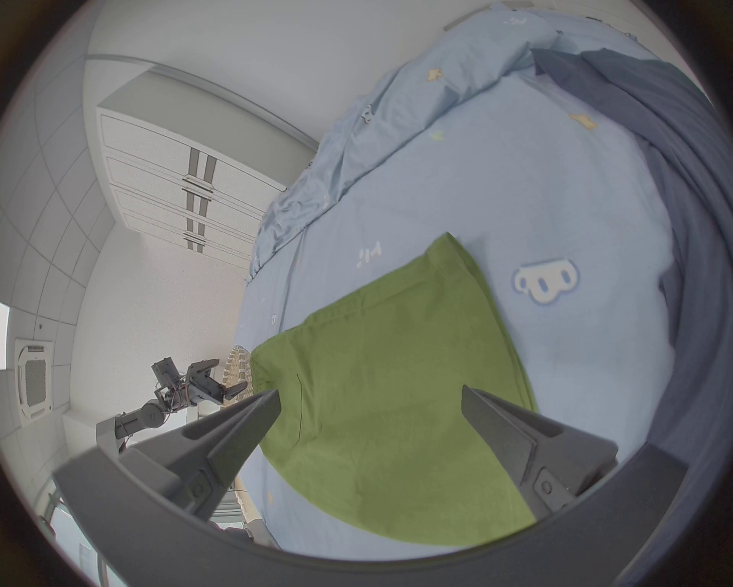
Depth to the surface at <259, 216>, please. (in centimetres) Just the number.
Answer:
132.9
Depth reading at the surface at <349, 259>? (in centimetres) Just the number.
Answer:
33.4
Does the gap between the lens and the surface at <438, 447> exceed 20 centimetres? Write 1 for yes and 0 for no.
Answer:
0
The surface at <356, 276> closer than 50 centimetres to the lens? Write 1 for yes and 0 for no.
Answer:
1
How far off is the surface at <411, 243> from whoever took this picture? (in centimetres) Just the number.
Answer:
24.0
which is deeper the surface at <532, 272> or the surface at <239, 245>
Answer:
surface at <239, 245>
